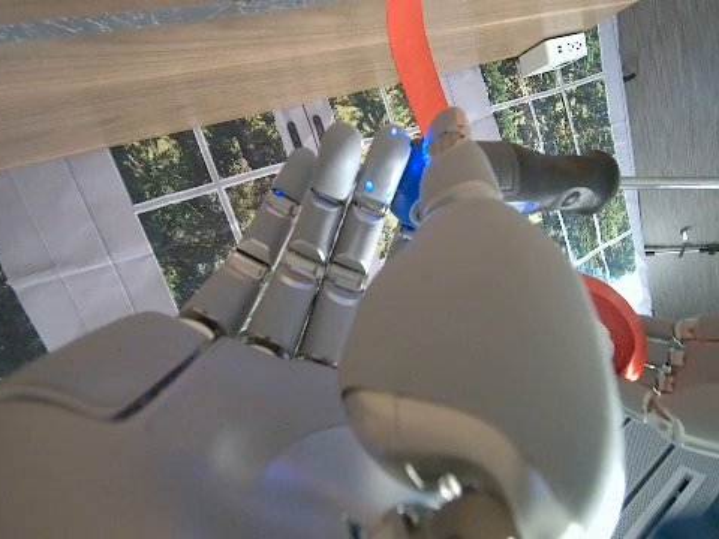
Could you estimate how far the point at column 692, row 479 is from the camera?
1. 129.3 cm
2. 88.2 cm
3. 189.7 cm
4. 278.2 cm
1.
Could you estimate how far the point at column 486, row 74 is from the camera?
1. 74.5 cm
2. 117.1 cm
1.
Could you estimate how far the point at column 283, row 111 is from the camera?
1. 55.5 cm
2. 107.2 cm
1.
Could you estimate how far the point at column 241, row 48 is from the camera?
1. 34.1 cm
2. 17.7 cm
1.
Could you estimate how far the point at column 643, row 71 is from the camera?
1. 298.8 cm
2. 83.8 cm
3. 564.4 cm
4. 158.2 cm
4.
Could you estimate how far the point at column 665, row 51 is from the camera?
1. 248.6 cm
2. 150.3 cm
2.
